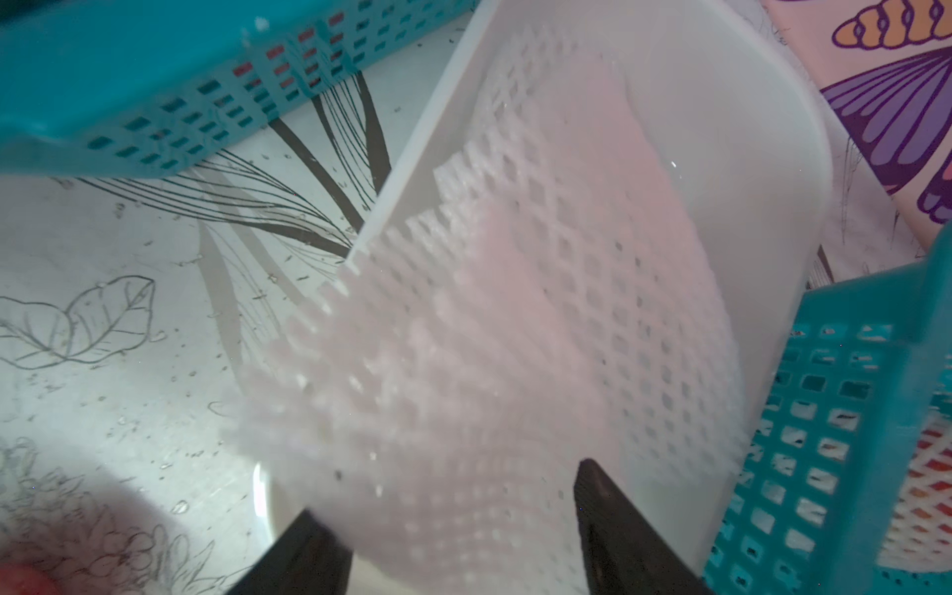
[request] Left or right of the gripper: the teal basket near <137, 85>? Use a full sentence.
[reply] Relative to the gripper, the teal basket near <137, 85> is on the left.
[request] Give me the depth of the teal basket near <137, 85>. Use a full sentence.
[reply] The teal basket near <137, 85> lies at roughly 5.6 centimeters from the camera.
